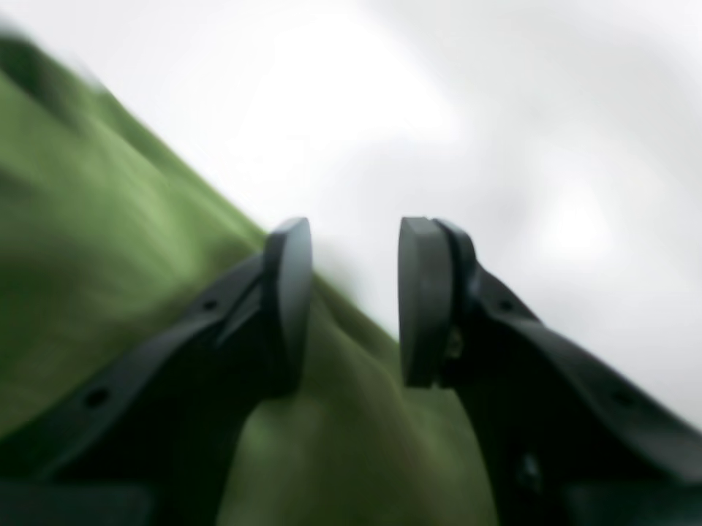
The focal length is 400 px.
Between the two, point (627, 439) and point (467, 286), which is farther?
point (467, 286)

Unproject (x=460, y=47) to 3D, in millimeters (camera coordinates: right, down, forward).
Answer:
(44, -87, 159)

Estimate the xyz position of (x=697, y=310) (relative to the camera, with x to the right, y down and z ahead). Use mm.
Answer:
(135, 19, 148)

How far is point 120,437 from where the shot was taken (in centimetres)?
5.5

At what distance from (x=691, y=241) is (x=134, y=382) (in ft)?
0.648

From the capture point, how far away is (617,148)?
16.3 cm

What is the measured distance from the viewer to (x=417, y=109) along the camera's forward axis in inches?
5.98

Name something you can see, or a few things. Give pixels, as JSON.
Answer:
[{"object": "bare table", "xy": [548, 146]}, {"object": "t-shirt", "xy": [35, 256]}]

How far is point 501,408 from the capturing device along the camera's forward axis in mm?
77

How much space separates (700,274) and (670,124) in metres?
0.067

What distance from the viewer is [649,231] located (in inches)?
6.10

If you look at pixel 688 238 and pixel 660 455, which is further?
pixel 688 238

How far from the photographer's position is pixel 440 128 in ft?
0.500

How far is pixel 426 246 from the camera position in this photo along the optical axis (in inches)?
3.50

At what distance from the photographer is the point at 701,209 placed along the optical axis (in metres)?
0.160

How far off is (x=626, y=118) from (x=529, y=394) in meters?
0.156

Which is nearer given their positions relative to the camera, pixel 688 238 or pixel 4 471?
pixel 4 471

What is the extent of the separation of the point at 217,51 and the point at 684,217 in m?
0.195
